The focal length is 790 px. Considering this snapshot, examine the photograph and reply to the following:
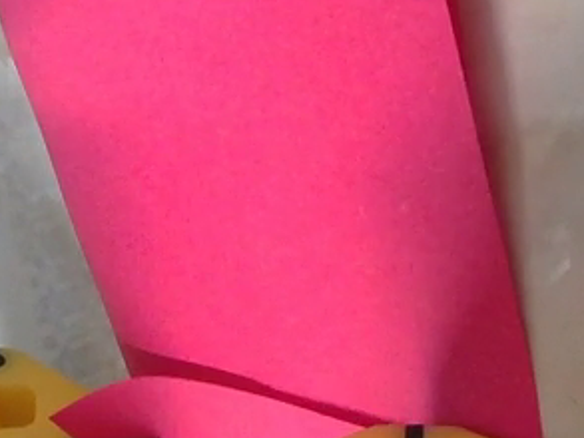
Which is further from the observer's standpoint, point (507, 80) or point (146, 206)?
point (146, 206)

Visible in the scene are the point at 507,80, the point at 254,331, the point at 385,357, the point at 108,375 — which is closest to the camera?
the point at 507,80

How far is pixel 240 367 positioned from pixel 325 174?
1.73 inches

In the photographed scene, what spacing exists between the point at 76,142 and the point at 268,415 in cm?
6.0

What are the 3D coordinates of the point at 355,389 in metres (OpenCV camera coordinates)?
(0.009, 0.022, 0.104)

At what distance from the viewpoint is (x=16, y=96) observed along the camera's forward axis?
169mm

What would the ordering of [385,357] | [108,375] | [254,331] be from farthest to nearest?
[108,375] > [254,331] > [385,357]

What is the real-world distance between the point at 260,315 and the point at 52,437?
5.5 cm

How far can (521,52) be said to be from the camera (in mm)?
70

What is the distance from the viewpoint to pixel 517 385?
0.082 m

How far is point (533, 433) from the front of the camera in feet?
0.270

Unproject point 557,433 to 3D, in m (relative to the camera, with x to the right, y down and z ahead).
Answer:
(0.028, 0.023, 0.080)

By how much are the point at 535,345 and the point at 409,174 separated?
0.022m

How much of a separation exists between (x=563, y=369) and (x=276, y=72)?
48 mm

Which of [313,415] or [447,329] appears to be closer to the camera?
[447,329]

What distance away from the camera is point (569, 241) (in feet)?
0.236

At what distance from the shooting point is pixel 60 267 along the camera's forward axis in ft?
0.581

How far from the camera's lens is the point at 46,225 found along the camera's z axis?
0.176 meters

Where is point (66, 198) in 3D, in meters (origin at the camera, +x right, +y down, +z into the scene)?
(-0.043, -0.004, 0.159)

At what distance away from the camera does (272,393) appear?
0.122 meters

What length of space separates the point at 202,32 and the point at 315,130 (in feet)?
0.076

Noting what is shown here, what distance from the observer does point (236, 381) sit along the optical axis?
0.423ft

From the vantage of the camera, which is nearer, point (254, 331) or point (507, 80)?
point (507, 80)
